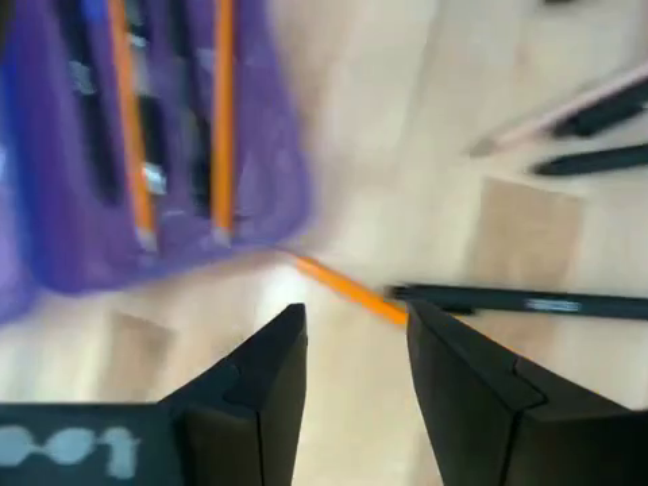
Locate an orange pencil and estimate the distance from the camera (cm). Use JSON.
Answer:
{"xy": [350, 292], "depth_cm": 21.1}

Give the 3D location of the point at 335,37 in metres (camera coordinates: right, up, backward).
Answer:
(0.006, 0.108, -0.230)

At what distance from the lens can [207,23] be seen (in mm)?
240

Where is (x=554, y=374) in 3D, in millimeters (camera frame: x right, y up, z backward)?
(36, -21, -68)

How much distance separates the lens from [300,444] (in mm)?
210

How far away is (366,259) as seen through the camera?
21.5 centimetres

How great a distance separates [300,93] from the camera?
0.230m

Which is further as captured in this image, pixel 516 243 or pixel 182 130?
pixel 182 130

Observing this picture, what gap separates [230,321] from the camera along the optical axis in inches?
8.72

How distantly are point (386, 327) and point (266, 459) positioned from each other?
0.154m

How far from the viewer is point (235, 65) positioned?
234mm

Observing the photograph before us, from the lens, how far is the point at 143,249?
0.227 m

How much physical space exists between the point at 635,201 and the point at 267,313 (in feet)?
0.591

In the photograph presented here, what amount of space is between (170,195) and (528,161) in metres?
0.180

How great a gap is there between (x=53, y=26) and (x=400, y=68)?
0.653 feet

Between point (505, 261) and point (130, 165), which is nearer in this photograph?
point (505, 261)

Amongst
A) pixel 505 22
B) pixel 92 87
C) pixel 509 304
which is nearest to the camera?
pixel 509 304

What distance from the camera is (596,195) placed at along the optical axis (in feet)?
0.664
